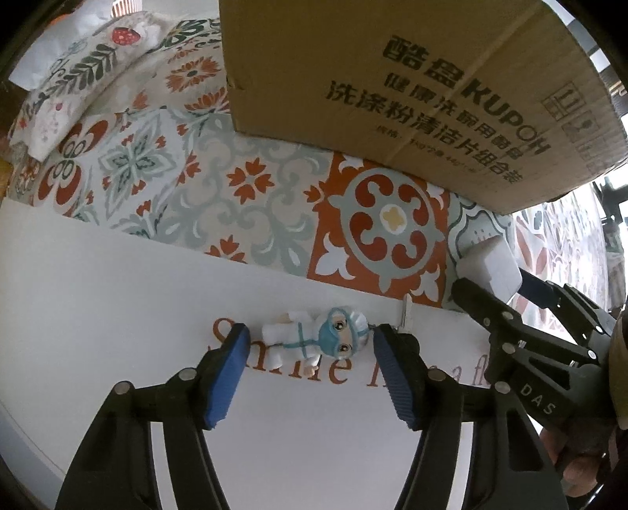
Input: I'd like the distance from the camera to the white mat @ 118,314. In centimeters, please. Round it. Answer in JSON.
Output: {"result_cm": 11}
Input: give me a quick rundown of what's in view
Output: A small white and blue figurine lies on a white mat with orange lettering, between two black gripper fingers with blue pads. Behind it are a tile-patterned cloth and a cardboard box with KUPO and Chinese text on it. Another black gripper labelled DAS is at the right, near a small white block.
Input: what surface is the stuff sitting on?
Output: A white mat over a patterned tile-print cloth
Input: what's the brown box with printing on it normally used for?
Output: Packing and shipping goods
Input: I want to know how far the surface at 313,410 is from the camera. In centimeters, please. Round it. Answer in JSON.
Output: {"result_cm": 12}
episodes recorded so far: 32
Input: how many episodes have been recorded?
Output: 32 episodes
